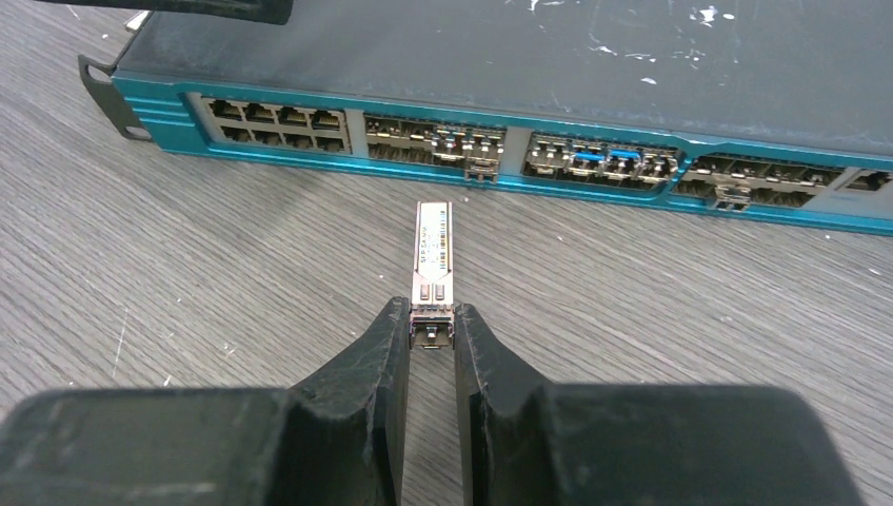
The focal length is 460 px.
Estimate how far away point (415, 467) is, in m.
0.149
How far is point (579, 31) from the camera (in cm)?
19.9
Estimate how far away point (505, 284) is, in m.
0.184
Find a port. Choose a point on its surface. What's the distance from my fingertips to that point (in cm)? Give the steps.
Where the fingertips would meet: at (431, 314), depth ≈ 14.9 cm
Port: at (566, 158), depth ≈ 17.8 cm
Forward = object depth - fingertip depth = 17.8 - 14.9 = 2.9 cm
Right of the fingertips ≈ 5.2 cm
Down from the fingertips ≈ -5.7 cm
Total distance = sqrt(forward^2 + right^2 + down^2) = sqrt(2.9^2 + 5.2^2 + (-5.7)^2) = 8.2 cm
